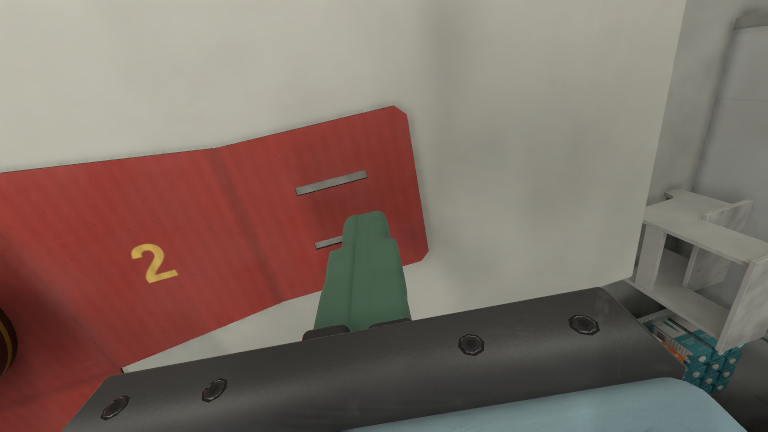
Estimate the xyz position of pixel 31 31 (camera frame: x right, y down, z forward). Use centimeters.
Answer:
(-14.3, -7.5, 12.2)

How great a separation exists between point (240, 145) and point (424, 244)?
0.123 metres

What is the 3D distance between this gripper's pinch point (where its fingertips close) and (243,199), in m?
0.072

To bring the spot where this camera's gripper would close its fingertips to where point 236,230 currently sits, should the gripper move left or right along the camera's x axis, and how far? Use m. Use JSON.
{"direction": "left", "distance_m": 0.075}

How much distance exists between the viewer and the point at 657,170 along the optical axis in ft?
4.373

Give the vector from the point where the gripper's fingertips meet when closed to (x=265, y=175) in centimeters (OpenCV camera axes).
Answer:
(-5.6, -2.9, 0.9)

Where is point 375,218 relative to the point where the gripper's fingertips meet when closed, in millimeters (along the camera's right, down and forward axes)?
(4, -6, -14)

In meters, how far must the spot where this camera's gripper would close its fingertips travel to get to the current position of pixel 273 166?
0.062

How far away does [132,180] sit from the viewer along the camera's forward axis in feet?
0.489

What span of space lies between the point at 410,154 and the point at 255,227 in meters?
0.098

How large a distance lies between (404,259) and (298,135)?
102 millimetres

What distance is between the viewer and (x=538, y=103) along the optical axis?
18.0 centimetres

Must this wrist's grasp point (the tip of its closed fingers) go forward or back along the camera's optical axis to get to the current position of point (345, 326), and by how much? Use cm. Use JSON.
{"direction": "back", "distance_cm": 7.2}

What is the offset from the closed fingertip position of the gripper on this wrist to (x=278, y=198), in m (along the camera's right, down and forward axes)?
(-0.051, -0.017, 0.015)

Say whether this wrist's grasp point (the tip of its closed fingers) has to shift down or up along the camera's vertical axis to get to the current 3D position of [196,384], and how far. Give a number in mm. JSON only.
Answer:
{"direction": "down", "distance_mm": 27}

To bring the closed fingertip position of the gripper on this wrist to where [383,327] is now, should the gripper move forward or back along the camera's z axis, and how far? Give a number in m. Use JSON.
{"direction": "back", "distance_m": 0.088}

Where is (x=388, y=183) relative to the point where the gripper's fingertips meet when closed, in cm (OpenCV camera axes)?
(1.0, -2.6, 2.5)

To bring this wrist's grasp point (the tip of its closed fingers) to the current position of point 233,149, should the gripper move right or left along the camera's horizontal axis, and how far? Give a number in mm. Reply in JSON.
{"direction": "left", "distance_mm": 69}

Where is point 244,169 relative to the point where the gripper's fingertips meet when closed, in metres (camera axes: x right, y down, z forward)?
(-0.065, -0.032, 0.006)

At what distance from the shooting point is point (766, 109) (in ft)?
3.644
